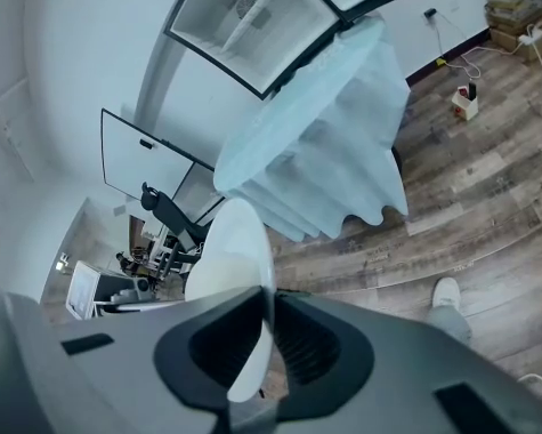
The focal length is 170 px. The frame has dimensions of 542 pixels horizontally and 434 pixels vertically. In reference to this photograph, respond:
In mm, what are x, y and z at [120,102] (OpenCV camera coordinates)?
(-1219, -903, 938)

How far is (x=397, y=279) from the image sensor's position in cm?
65.0

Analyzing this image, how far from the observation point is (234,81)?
0.974 metres

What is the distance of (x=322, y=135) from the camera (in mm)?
322

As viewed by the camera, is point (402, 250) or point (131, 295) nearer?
point (131, 295)

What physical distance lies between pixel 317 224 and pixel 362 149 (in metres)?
0.272

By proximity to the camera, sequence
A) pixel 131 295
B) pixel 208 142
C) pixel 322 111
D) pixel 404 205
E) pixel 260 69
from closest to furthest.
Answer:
pixel 131 295, pixel 322 111, pixel 404 205, pixel 260 69, pixel 208 142

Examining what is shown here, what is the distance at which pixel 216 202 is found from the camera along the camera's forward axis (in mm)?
2302

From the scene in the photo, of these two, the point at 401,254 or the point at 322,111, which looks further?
the point at 401,254

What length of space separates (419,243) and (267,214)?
0.675 m

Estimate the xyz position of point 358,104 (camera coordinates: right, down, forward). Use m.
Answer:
(0.179, -0.224, 0.285)

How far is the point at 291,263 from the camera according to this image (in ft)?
3.879

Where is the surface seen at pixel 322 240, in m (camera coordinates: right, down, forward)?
(0.321, 0.148, 1.056)

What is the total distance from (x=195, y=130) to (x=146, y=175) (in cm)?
72.5

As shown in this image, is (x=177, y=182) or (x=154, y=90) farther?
(x=177, y=182)

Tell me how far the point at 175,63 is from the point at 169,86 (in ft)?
0.635

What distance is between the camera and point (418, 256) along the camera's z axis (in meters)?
0.613

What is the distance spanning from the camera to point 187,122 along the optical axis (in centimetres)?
127.0

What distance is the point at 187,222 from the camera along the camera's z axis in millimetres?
1244

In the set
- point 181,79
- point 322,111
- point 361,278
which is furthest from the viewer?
point 181,79

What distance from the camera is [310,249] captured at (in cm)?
109.7

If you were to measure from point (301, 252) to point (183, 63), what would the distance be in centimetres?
154.6

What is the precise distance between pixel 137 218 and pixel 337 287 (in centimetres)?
348.4
